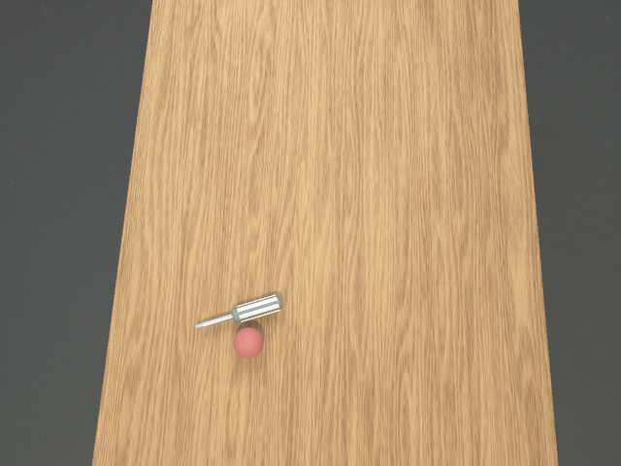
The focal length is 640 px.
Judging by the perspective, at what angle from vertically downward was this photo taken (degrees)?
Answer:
19 deg
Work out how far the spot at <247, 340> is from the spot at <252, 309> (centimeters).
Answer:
5 cm
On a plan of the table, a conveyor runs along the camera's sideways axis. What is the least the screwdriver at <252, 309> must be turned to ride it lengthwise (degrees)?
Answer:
17 deg
